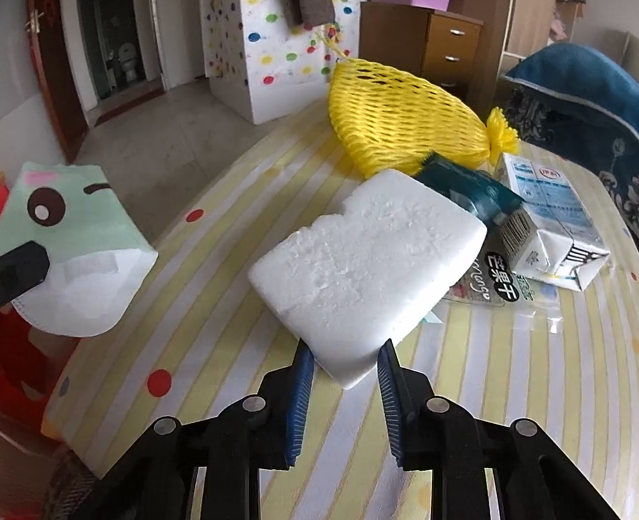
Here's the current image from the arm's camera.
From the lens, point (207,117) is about 1449 millimetres away.
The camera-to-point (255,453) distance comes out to 61 millimetres.
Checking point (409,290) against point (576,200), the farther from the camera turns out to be point (576,200).
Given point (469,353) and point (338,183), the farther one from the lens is point (338,183).
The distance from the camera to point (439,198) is 132 millimetres.
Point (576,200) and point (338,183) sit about 186 millimetres from each other.
